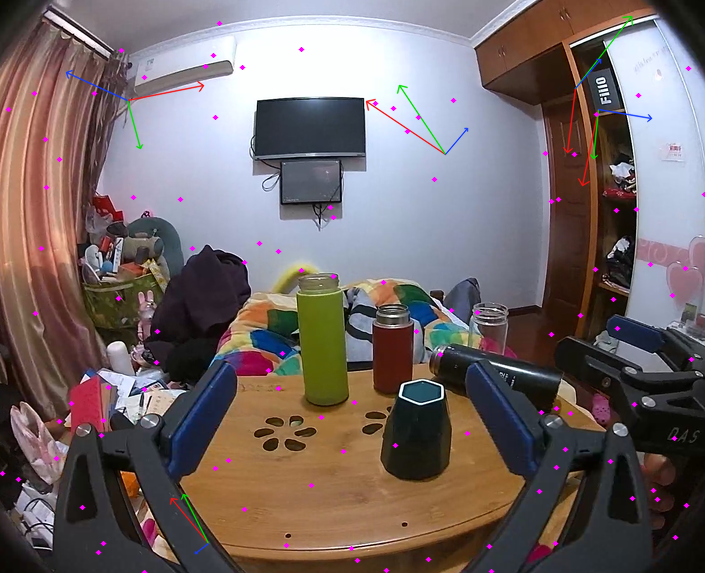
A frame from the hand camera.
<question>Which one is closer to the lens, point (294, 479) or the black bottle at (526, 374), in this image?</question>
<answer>point (294, 479)</answer>
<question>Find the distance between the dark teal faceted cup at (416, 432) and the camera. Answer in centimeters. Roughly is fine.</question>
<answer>22</answer>
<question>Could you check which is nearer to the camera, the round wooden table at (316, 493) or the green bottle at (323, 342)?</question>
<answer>round wooden table</answer>
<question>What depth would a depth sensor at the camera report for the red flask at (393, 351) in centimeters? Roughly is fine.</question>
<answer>38</answer>
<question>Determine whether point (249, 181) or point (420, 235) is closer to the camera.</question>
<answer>point (249, 181)</answer>
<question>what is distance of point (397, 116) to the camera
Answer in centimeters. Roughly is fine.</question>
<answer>173</answer>
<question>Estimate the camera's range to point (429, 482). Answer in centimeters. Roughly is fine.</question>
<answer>22</answer>
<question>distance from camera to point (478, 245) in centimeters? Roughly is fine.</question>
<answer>206</answer>
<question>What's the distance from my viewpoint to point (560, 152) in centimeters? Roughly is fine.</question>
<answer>174</answer>
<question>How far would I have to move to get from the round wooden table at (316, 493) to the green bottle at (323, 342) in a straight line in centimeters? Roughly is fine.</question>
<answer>19</answer>
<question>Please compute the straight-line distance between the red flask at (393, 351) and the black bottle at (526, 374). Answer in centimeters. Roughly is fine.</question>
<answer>19</answer>
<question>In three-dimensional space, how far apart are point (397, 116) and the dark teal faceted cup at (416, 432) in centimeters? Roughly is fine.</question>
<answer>206</answer>
